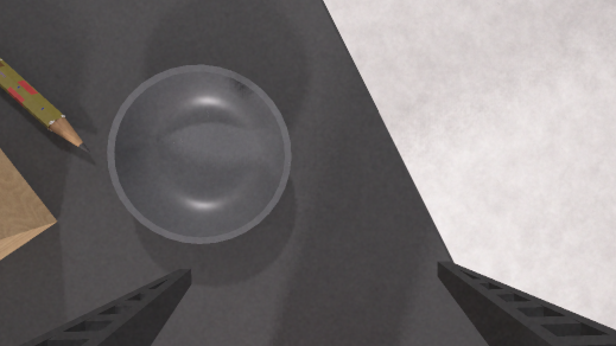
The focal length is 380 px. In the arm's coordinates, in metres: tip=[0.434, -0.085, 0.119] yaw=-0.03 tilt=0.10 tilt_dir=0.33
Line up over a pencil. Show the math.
Pencil: at (2, 74)
Spot straight below the gripper: (303, 236)
Offset right in the image ≈ -0.135 m
Offset up in the image ≈ 0.083 m
Image right, in the arm's axes = (cos(yaw), sin(yaw)) = (cos(-0.03), sin(-0.03)) = (1.000, -0.030)
Image up, in the arm's axes = (-sin(yaw), cos(yaw)) = (0.030, 1.000)
Move = offset right × image right + offset up × image up = -0.135 × (1.000, -0.030) + 0.083 × (0.030, 1.000) = (-0.133, 0.087) m
New position = tip + move = (0.434, -0.085) + (-0.133, 0.087) = (0.301, 0.002) m
Length of the move = √((-0.133)² + 0.087²) = 0.159 m
Lined up to begin with (within 0.02 m)? 0.159 ≥ 0.02, so no
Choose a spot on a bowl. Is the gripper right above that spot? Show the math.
Bowl: at (198, 154)
Spot straight below the gripper: (303, 236)
Offset right in the image ≈ -0.051 m
Offset up in the image ≈ 0.044 m
Image right, in the arm's axes = (cos(yaw), sin(yaw)) = (cos(-0.03), sin(-0.03)) = (1.000, -0.030)
Image up, in the arm's axes = (-sin(yaw), cos(yaw)) = (0.030, 1.000)
Move = offset right × image right + offset up × image up = -0.051 × (1.000, -0.030) + 0.044 × (0.030, 1.000) = (-0.050, 0.046) m
New position = tip + move = (0.434, -0.085) + (-0.050, 0.046) = (0.384, -0.039) m
Length of the move = √((-0.050)² + 0.046²) = 0.068 m
Lined up (within 0.02 m)? 0.068 ≥ 0.02, so no
